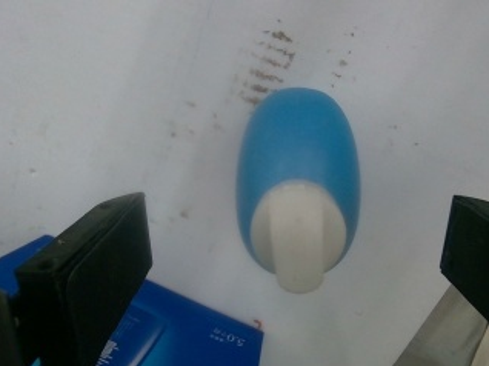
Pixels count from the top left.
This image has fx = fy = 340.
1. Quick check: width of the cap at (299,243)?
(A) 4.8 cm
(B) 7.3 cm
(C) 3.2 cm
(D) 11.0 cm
C
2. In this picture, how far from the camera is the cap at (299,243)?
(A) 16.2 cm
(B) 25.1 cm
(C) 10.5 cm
C
